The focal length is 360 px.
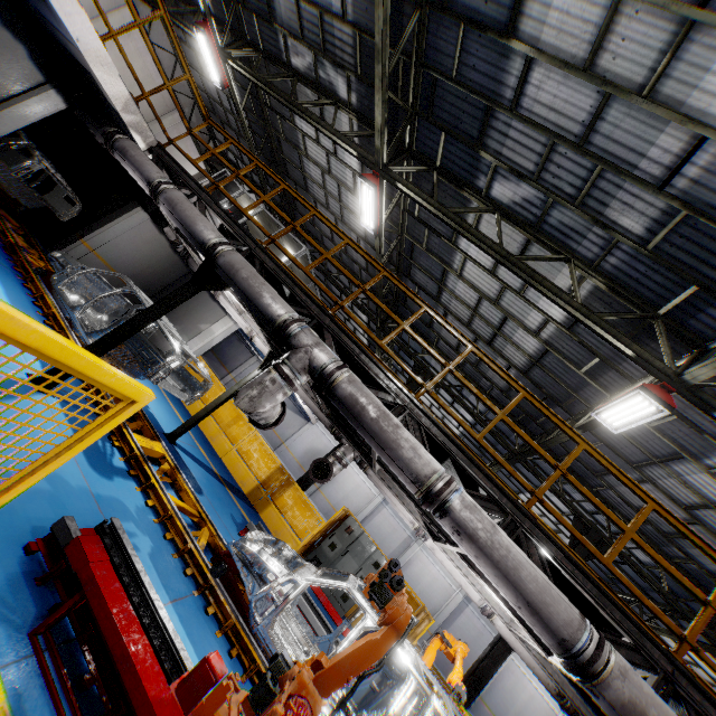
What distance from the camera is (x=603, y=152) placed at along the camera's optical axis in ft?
19.2

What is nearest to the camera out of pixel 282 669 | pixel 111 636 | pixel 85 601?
pixel 111 636

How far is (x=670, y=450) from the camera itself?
8.73 meters

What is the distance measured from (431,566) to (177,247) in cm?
2489

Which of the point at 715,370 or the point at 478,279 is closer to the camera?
the point at 715,370

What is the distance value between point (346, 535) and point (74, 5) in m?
14.2

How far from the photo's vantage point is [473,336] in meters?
12.4

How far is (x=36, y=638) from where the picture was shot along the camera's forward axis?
113 inches

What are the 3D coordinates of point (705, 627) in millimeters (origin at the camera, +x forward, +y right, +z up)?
(11773, 11424, -8848)

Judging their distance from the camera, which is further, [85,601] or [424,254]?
[424,254]

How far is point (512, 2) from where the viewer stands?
218 inches

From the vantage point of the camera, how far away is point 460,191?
8.53 metres

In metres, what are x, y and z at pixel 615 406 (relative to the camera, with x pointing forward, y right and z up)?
(7.14, 5.14, -0.97)

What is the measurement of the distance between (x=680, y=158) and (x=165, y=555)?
9.53 m

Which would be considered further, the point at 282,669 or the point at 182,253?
the point at 182,253

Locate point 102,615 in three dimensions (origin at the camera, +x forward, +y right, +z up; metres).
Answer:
(2.89, -2.06, -2.08)

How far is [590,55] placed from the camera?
5.16 meters

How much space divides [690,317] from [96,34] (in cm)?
1159

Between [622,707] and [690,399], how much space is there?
4963 millimetres

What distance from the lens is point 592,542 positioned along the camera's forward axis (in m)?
11.7

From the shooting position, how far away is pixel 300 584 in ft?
17.5

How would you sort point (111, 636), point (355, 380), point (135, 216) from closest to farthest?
point (111, 636) → point (355, 380) → point (135, 216)

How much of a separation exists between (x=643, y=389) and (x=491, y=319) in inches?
199
